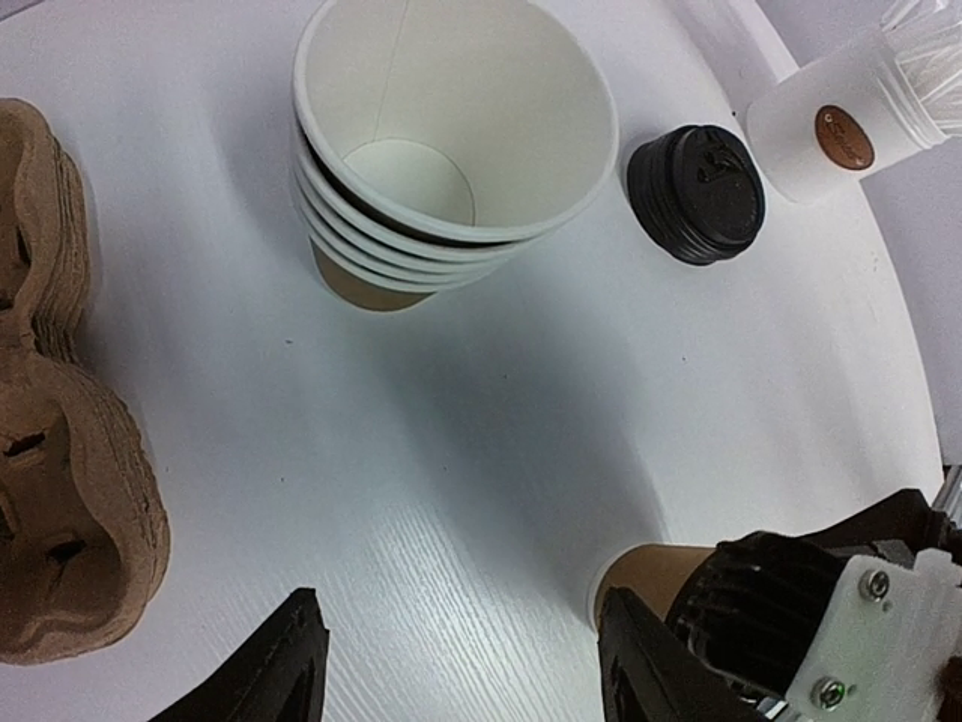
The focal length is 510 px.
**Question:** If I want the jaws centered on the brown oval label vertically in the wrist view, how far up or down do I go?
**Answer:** You need 10.9 centimeters up.

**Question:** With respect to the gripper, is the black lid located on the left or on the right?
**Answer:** Confirmed: right.

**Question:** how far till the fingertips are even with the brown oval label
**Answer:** Close to 26.0 centimeters.

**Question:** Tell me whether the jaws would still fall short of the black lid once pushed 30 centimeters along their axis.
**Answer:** no

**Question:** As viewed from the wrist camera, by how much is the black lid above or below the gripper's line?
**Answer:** Just 5.5 centimeters up.

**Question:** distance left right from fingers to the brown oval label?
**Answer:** Probably 27.6 centimeters to the right.

